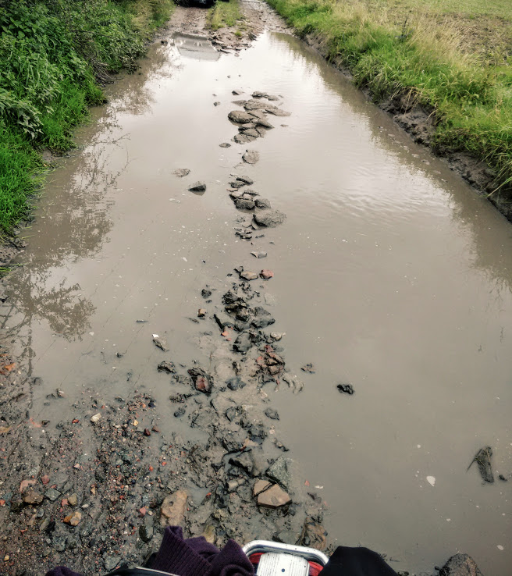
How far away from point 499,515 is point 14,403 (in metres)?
3.45

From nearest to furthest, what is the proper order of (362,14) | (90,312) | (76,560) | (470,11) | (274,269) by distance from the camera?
(76,560)
(90,312)
(274,269)
(362,14)
(470,11)

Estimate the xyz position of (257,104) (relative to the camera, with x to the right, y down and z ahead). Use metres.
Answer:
(0.04, -3.98, 9.02)

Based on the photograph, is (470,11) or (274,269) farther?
(470,11)

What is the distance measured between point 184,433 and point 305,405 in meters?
0.96

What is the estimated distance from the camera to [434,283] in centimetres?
471

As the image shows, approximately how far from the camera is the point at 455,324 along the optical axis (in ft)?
13.9

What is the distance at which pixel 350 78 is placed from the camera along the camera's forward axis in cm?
1123

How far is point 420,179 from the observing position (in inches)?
271

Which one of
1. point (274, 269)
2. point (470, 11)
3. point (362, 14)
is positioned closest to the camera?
point (274, 269)

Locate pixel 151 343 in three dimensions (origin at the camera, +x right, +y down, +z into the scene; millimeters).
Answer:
(-918, 488, 3633)

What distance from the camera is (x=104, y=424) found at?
2943mm

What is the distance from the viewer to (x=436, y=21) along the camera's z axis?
44.9ft

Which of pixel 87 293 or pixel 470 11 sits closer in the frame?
pixel 87 293

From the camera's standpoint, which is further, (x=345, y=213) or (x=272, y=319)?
(x=345, y=213)

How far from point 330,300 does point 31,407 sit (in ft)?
9.25

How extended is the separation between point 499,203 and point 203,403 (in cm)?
544

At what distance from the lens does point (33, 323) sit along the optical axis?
3.71m

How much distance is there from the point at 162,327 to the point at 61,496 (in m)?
1.59

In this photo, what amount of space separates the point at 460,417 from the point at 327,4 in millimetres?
17323

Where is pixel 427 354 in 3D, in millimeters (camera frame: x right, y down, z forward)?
(1589, 619, 3854)

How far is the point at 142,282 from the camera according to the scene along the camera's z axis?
425cm

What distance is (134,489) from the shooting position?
261 cm
